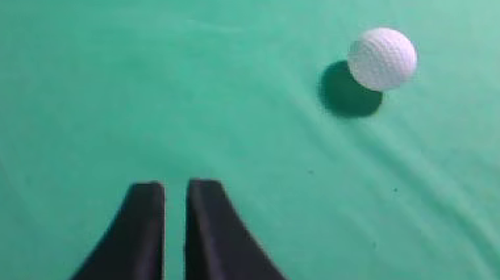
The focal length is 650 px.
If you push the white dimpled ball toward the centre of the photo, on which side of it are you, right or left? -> right
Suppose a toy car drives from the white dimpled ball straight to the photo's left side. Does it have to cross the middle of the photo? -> yes
